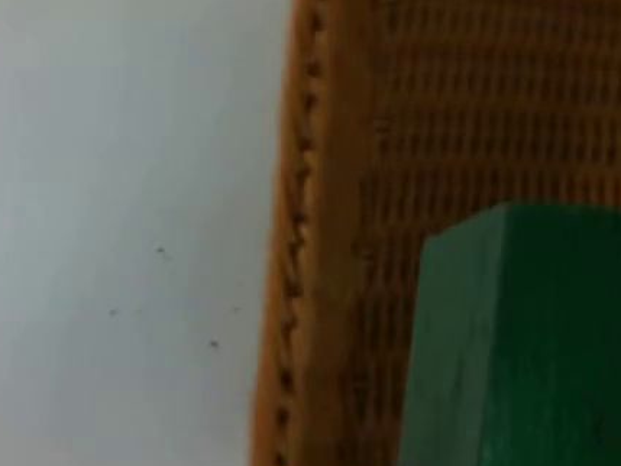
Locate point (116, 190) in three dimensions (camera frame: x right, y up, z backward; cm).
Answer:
(-7.1, 1.6, -32.3)

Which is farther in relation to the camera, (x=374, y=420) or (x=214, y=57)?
(x=214, y=57)

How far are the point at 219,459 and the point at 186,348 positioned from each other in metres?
0.041

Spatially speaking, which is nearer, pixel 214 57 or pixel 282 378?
pixel 282 378

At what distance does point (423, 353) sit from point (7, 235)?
23.4 centimetres

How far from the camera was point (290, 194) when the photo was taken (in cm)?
25.9

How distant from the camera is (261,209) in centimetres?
32.5

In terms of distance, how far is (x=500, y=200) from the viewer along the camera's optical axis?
0.321m

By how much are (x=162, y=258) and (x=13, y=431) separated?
0.261 feet

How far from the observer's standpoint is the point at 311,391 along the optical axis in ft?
0.823

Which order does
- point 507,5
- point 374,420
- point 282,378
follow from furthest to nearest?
point 507,5 → point 374,420 → point 282,378

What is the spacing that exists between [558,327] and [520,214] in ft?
0.037

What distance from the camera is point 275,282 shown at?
251 millimetres

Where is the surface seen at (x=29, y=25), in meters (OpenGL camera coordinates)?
(-0.108, 0.079, -0.341)

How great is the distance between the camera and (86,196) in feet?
1.056

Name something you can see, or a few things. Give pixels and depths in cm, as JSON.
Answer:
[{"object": "green cube", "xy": [560, 420], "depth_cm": 8.4}]

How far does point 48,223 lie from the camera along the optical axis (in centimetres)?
31.8

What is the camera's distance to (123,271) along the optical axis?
31.4 cm
